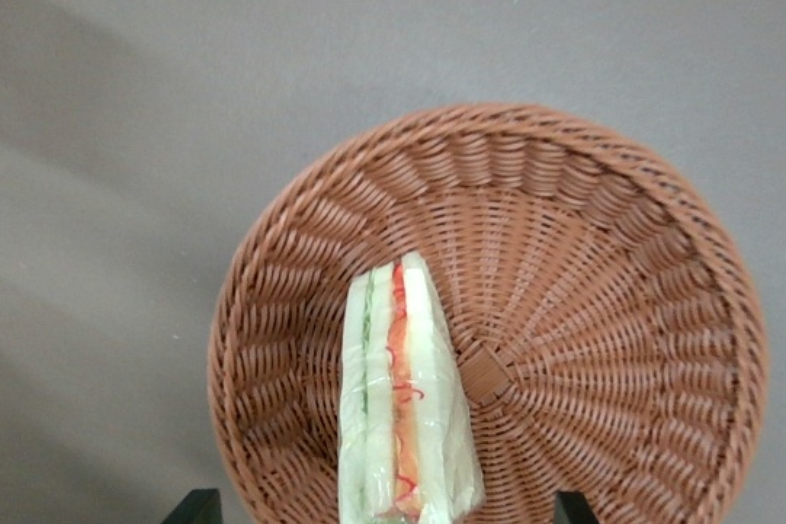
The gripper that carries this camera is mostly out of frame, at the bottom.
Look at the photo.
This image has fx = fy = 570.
Tell me how the hand must move, in its own frame, to be at the round reddish-brown woven wicker basket seen at 605,298.
0.111 metres to the right / 0.037 metres up / 0.167 metres forward
Give the along-axis distance from the fingertip plane to the triangular white-bread sandwich seen at 403,404.
0.096 metres
